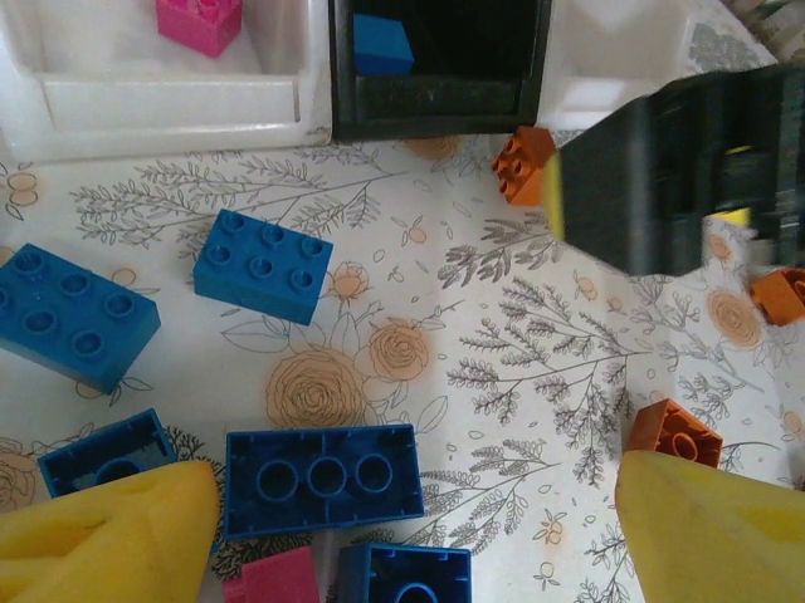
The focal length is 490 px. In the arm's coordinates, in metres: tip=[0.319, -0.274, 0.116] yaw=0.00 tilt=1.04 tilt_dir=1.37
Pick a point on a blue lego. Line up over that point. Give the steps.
Blue lego: pixel (306, 480)
Spot straight below the gripper: (336, 530)
Offset right in the picture ≈ -0.011 m
Offset up in the picture ≈ 0.014 m
Picture right, in the arm's axes = (cos(yaw), sin(yaw)) = (cos(0.00), sin(0.00)) = (1.000, 0.000)
Picture up, in the arm's axes = (-sin(yaw), cos(yaw)) = (0.000, 1.000)
Move = offset right × picture right + offset up × picture up = -0.011 × (1.000, 0.000) + 0.014 × (0.000, 1.000) = (-0.011, 0.014) m
Target = tip + move = (0.319, -0.274) + (-0.011, 0.014) = (0.308, -0.260) m
Length of the move = √((-0.011)² + 0.014²) = 0.018 m
Lined up to begin with (within 0.02 m)? 0.018 < 0.02, so yes
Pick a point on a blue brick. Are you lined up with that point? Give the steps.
Blue brick: pixel (71, 320)
Spot straight below the gripper: (336, 530)
Offset right in the picture ≈ -0.093 m
Offset up in the picture ≈ 0.059 m
Picture right, in the arm's axes = (cos(yaw), sin(yaw)) = (cos(0.00), sin(0.00)) = (1.000, 0.000)
Picture up, in the arm's axes = (-sin(yaw), cos(yaw)) = (0.000, 1.000)
Move = offset right × picture right + offset up × picture up = -0.093 × (1.000, 0.000) + 0.059 × (0.000, 1.000) = (-0.093, 0.059) m
Target = tip + move = (0.319, -0.274) + (-0.093, 0.059) = (0.226, -0.215) m
Length of the move = √((-0.093)² + 0.059²) = 0.110 m
Lined up (within 0.02 m)? 0.110 ≥ 0.02, so no
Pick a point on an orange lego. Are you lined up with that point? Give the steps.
Orange lego: pixel (518, 166)
Spot straight below the gripper: (336, 530)
Offset right in the picture ≈ 0.085 m
Offset up in the picture ≈ 0.182 m
Picture right, in the arm's axes = (cos(yaw), sin(yaw)) = (cos(0.00), sin(0.00)) = (1.000, 0.000)
Picture up, in the arm's axes = (-sin(yaw), cos(yaw)) = (0.000, 1.000)
Move = offset right × picture right + offset up × picture up = 0.085 × (1.000, 0.000) + 0.182 × (0.000, 1.000) = (0.085, 0.182) m
Target = tip + move = (0.319, -0.274) + (0.085, 0.182) = (0.404, -0.092) m
Length of the move = √(0.085² + 0.182²) = 0.201 m
Lined up (within 0.02 m)? 0.201 ≥ 0.02, so no
